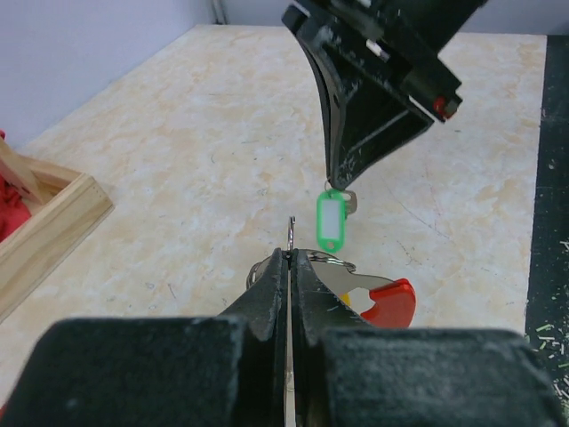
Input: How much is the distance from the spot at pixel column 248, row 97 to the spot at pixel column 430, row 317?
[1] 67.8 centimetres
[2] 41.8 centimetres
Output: [2]
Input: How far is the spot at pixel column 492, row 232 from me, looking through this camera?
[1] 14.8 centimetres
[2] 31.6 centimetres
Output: [2]
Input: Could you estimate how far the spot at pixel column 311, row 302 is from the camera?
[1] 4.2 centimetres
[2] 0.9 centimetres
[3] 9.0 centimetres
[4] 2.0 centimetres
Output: [3]
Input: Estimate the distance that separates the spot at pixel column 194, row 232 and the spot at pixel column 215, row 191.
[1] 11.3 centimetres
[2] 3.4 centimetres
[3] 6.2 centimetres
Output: [3]
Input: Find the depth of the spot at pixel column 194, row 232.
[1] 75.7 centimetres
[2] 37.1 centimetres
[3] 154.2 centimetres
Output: [2]
